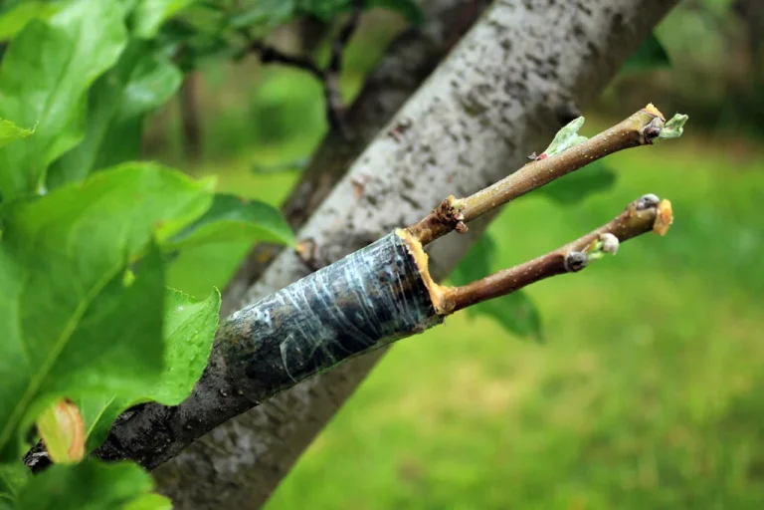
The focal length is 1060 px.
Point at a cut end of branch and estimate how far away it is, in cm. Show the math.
Pixel: (424, 272)
Endpoints: (401, 228), (448, 314)
Span in pixels = √((448 - 401)² + (314 - 228)²) = 98 px
Actual span ≈ 3.0 cm
Depth = focal length · actual span / span in pixels = 1060 · 3.0 / 98 = 32.4 cm
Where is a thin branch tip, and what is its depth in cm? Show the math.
Pixel: (549, 169)
Endpoints: (410, 231), (686, 116)
Span in pixels = √((686 - 410)² + (231 - 116)²) = 299 px
Actual span ≈ 9.1 cm
Depth = focal length · actual span / span in pixels = 1060 · 9.1 / 299 = 32.3 cm
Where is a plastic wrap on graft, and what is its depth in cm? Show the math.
Pixel: (327, 318)
Endpoints: (228, 366), (421, 274)
Span in pixels = √((421 - 228)² + (366 - 274)²) = 214 px
Actual span ≈ 6.9 cm
Depth = focal length · actual span / span in pixels = 1060 · 6.9 / 214 = 34.2 cm
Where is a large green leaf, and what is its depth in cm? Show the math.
Pixel: (175, 371)
Endpoints: (88, 448), (219, 293)
Span in pixels = √((219 - 88)² + (448 - 293)²) = 203 px
Actual span ≈ 6.6 cm
Depth = focal length · actual span / span in pixels = 1060 · 6.6 / 203 = 34.5 cm
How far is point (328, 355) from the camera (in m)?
0.343
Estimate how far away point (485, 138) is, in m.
0.491
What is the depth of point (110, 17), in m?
0.479
